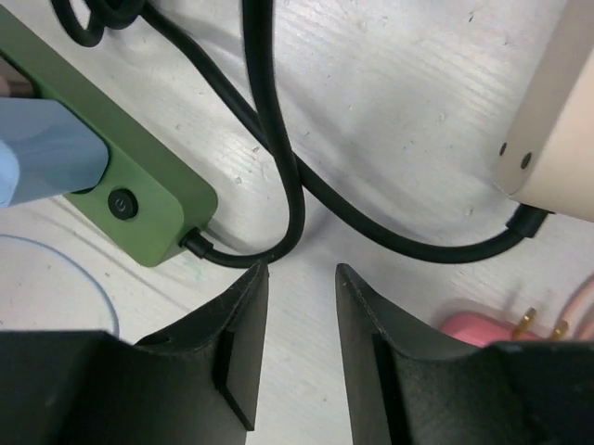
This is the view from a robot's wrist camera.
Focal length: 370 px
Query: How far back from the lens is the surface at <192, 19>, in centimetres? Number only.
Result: 16.7
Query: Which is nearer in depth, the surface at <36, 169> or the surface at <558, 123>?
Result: surface at <558, 123>
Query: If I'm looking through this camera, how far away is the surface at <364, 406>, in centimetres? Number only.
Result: 8.6
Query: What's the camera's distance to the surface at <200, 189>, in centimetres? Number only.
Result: 18.1
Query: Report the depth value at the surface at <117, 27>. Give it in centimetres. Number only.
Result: 15.8
